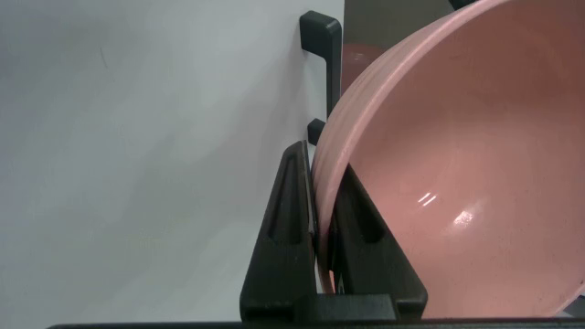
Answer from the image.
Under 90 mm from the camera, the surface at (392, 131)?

no

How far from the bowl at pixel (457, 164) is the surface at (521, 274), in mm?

about 63 mm

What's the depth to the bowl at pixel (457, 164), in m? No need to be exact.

about 0.16 m

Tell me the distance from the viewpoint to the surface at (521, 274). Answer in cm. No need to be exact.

about 15 cm

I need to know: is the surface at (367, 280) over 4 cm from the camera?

yes

